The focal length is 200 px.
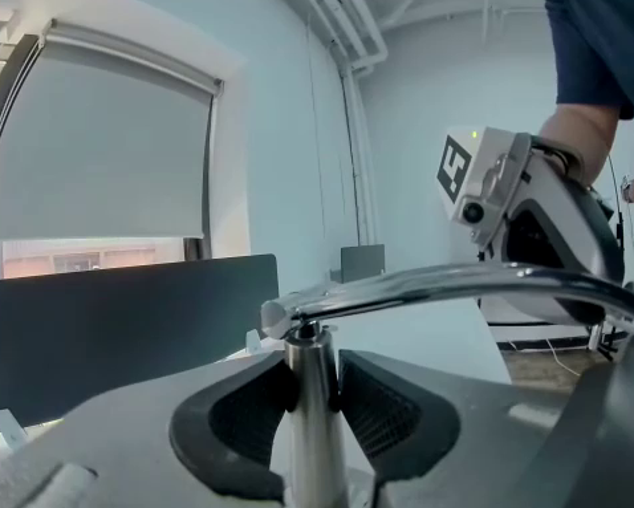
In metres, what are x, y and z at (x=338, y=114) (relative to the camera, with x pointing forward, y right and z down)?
(1.400, 0.173, -1.111)

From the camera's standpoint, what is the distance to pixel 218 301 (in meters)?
0.437

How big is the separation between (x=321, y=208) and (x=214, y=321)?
802 millimetres

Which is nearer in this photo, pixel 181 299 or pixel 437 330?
pixel 181 299

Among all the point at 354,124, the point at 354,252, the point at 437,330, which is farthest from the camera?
the point at 354,124

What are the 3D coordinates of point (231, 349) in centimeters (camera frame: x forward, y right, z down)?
(45.6, -21.6, 24.2)

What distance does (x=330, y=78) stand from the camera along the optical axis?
1331mm

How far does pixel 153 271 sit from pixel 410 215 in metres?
1.781

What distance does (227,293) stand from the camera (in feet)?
1.509

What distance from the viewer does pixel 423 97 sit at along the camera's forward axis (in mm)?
1478

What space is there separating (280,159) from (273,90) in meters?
0.355

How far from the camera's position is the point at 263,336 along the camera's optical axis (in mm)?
544

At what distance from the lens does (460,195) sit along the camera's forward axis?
0.159 m

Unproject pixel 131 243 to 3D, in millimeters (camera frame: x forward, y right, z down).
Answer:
(564, -660, -38)

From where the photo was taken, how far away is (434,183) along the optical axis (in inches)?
60.60

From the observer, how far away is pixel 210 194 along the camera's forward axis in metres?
0.729

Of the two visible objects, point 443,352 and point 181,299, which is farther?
point 443,352

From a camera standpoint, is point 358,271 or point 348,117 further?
point 348,117

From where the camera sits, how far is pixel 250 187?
0.640 m

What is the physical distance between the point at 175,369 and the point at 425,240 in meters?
1.804

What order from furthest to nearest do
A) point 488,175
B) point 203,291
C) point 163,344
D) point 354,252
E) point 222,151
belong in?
1. point 354,252
2. point 222,151
3. point 203,291
4. point 163,344
5. point 488,175

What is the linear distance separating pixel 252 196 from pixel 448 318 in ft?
2.646

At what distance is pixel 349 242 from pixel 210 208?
3.036ft
